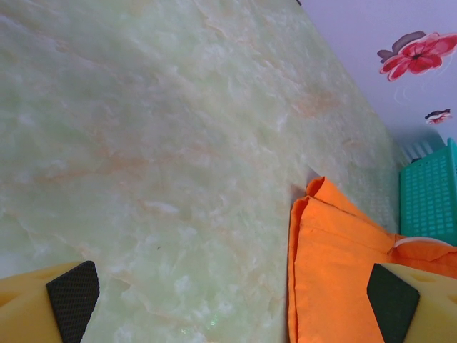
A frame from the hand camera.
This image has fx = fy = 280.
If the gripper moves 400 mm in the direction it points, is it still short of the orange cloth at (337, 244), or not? No
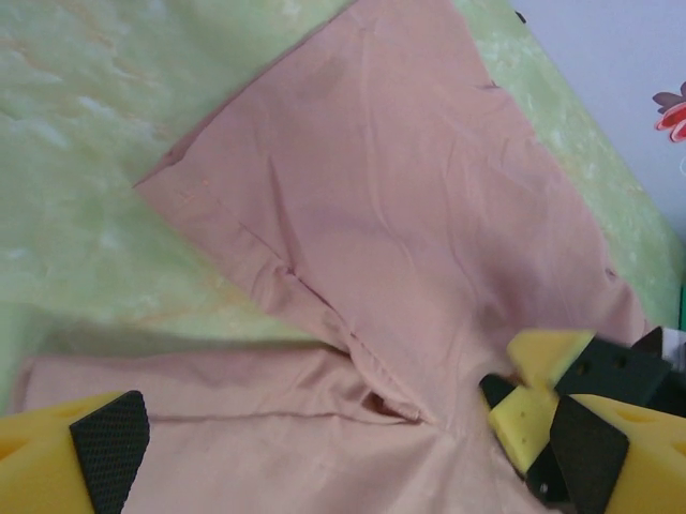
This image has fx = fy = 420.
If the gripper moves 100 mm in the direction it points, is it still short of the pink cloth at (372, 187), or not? Yes
